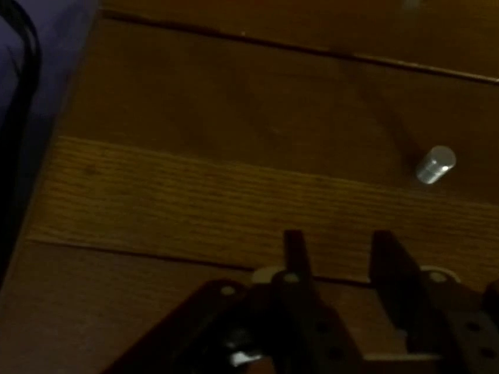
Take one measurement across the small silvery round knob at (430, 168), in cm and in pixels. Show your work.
Actual span ≈ 2.0 cm
Edge pixels: (419, 180), (450, 149)
Apparent span = sqrt((450 - 419)^2 + (180 - 149)^2) = 44 px
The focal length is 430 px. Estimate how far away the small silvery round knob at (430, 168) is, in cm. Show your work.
Depth = focal length * actual span / apparent span = 430 * 2.0 / 44 = 19.5 cm
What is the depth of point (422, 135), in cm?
22.4
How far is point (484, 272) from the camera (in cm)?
19.5
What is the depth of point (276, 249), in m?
0.189
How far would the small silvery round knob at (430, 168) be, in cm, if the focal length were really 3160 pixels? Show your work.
Depth = focal length * actual span / apparent span = 3160 * 2.0 / 44 = 143.6 cm
